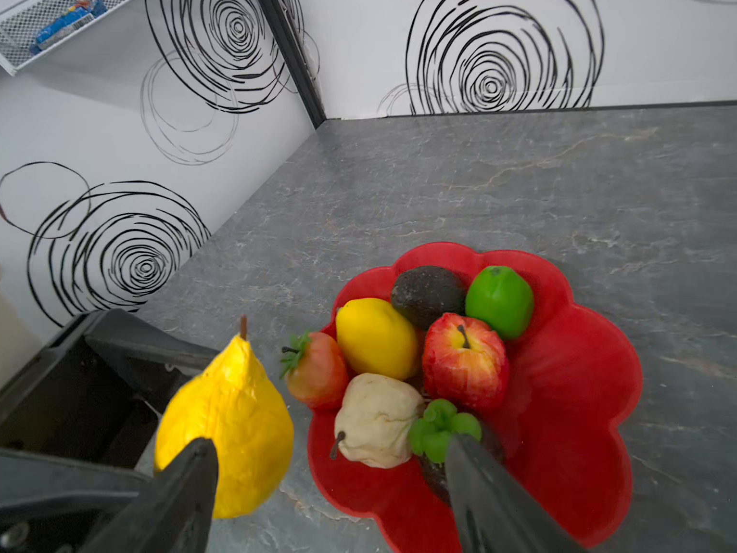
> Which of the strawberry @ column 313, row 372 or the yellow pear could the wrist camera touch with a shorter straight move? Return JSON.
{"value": "the yellow pear"}
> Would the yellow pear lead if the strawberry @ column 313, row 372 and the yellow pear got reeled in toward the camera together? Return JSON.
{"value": "yes"}
